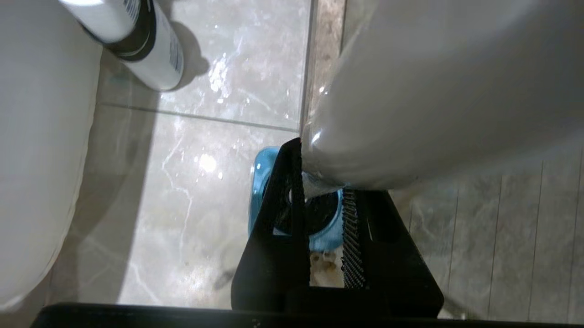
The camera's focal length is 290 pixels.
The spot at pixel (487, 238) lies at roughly 0.49 m from the camera.
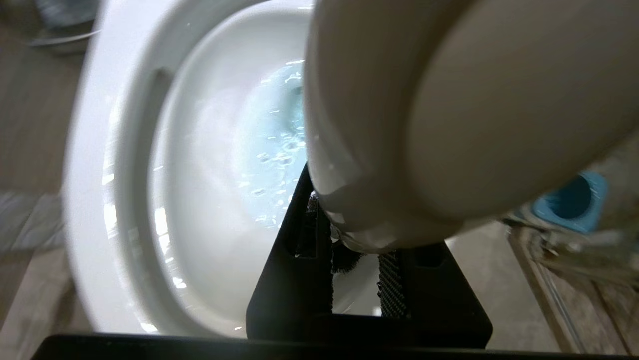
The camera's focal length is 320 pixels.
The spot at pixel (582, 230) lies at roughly 0.54 m from the camera.
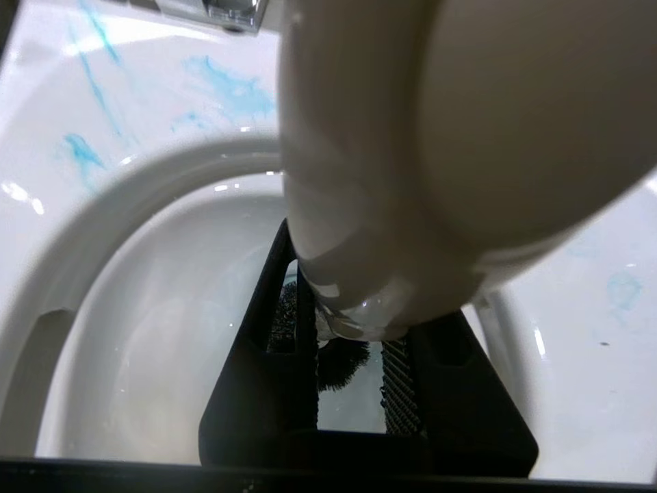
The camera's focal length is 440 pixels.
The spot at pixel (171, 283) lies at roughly 0.33 m from the camera.
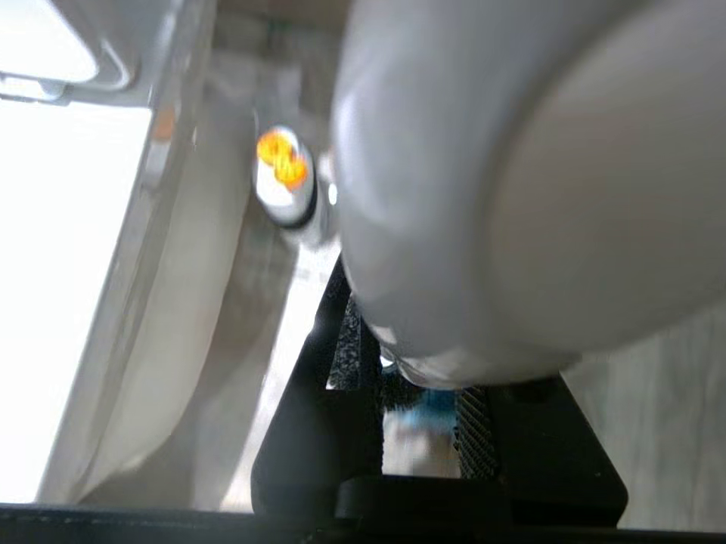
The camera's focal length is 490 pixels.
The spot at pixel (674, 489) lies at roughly 0.63 m from the camera.
